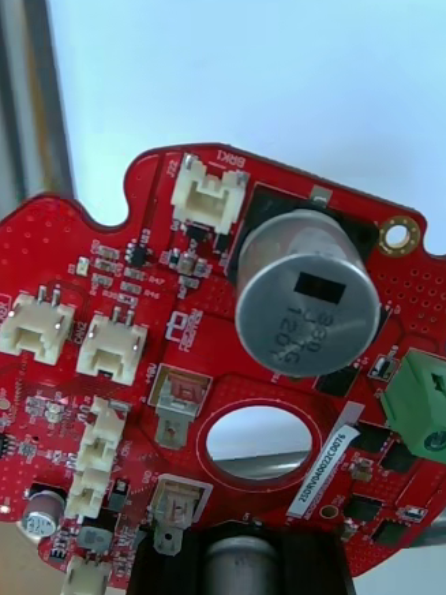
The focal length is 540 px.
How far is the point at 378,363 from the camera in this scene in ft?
0.273

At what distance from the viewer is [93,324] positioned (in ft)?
0.262

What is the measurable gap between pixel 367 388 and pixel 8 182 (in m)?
0.110

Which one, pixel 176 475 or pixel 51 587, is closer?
pixel 176 475

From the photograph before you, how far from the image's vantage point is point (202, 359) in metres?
0.083

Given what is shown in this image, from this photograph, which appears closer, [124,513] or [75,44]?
[124,513]

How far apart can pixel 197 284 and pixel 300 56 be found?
8.9cm

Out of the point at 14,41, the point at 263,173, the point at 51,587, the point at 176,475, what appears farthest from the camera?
the point at 51,587

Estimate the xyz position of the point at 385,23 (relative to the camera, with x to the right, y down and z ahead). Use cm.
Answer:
(4.2, -7.1, 13.6)

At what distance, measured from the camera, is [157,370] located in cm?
8.4

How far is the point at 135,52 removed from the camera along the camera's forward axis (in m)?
0.136

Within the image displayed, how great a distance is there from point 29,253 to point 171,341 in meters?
0.024

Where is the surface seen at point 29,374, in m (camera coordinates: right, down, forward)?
(-0.030, 0.012, 0.085)

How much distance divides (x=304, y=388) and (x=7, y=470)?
5.4 centimetres

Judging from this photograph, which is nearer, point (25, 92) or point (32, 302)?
point (32, 302)

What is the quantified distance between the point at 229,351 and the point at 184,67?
88 millimetres

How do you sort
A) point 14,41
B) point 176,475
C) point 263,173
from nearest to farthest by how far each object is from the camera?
point 263,173 < point 176,475 < point 14,41

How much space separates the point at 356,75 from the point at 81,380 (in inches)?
4.26

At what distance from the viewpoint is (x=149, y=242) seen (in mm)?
76

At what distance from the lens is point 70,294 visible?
0.080 m

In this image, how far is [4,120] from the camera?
0.453ft

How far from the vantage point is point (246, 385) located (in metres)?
0.085

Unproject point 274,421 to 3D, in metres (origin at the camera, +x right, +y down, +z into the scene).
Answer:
(0.018, 0.043, 0.186)
